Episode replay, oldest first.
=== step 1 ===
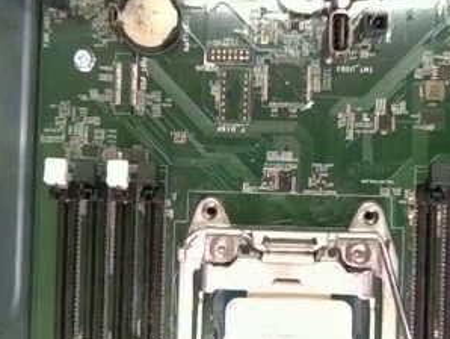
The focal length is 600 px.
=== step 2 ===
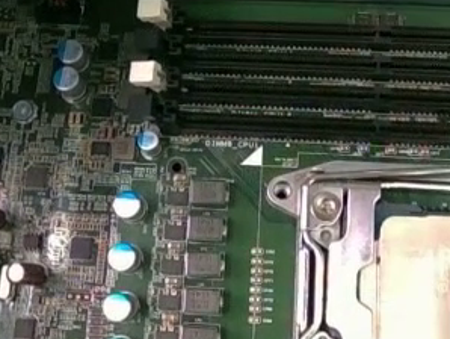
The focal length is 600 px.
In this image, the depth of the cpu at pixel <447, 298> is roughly 16.3 cm.
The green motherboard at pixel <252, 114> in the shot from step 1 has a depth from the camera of 21.2 cm.
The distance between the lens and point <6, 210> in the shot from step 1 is 19.9 cm.
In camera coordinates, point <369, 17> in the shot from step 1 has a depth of 20.3 cm.
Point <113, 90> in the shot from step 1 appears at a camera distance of 21.5 cm.
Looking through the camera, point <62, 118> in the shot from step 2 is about 19.0 cm away.
